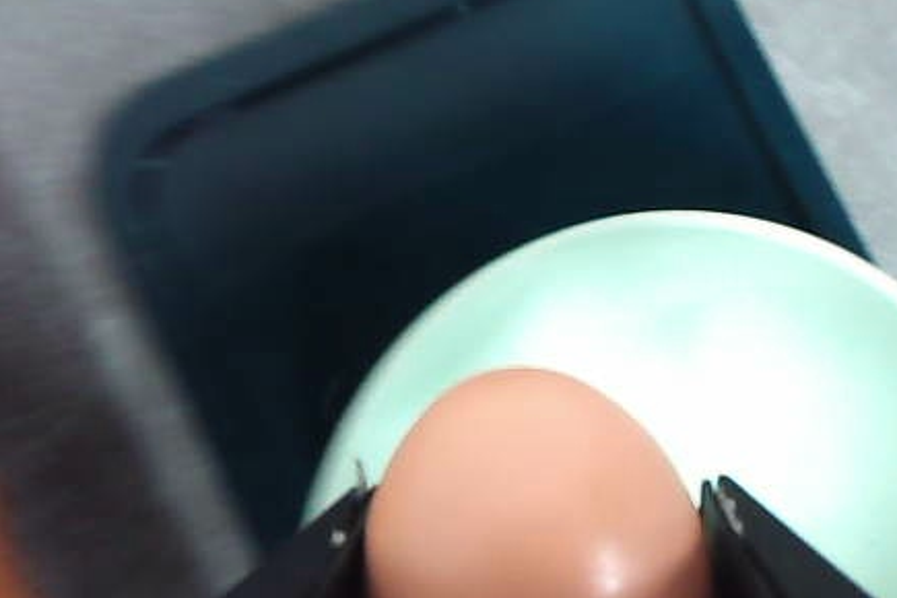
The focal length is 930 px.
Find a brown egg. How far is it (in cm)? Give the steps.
Location: (539, 580)
Endpoints: (367, 585), (707, 568)
Size in the image = sqrt((707 - 367)^2 + (585 - 568)^2) = 340 px
Actual size ≈ 4.0 cm
Depth = focal length * actual size / size in the image = 930 * 4.0 / 340 = 10.9 cm
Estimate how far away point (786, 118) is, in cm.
24.3
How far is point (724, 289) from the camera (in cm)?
19.7
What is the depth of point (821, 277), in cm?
18.6
